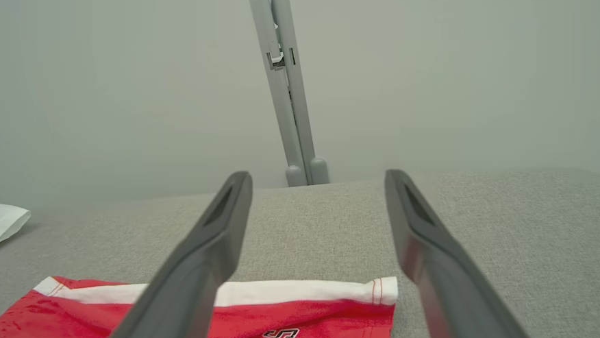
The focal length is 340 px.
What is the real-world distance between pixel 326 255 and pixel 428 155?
1.652ft

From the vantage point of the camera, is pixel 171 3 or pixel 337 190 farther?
pixel 171 3

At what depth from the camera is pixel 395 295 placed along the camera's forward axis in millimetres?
233

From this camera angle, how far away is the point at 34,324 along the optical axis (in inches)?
9.71

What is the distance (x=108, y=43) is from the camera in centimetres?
67.9

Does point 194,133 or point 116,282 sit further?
point 194,133

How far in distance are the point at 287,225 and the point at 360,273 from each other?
11.1cm

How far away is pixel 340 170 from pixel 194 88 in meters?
0.369

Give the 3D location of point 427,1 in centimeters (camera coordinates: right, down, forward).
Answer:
(23.4, -30.6, 59.5)

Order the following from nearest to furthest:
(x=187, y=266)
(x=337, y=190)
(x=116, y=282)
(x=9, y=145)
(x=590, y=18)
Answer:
(x=187, y=266)
(x=116, y=282)
(x=337, y=190)
(x=590, y=18)
(x=9, y=145)

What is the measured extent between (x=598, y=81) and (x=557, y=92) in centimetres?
7.8

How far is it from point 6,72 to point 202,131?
17.94 inches

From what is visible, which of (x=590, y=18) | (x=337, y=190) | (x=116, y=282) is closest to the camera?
(x=116, y=282)

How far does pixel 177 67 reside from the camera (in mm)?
689

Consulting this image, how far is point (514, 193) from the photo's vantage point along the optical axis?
14.62 inches

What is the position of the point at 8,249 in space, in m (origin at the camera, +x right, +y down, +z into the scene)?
(-0.381, 0.106, 0.442)

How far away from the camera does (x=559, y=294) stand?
0.252 metres

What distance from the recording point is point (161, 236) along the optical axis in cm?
40.6

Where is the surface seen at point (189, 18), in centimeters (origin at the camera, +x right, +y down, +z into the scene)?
(-21.2, -29.0, 64.0)

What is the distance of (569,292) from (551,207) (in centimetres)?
11.7

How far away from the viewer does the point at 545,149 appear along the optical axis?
0.708 m

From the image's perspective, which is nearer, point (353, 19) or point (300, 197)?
point (300, 197)

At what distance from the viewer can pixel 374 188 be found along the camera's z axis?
1.425ft
